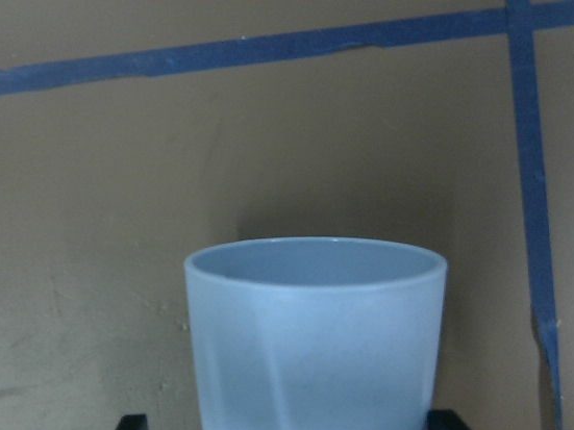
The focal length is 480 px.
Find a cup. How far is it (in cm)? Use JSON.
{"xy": [315, 330], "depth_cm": 12.5}
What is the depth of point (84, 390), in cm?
19.6
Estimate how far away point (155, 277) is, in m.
0.193
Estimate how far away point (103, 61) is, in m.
0.183
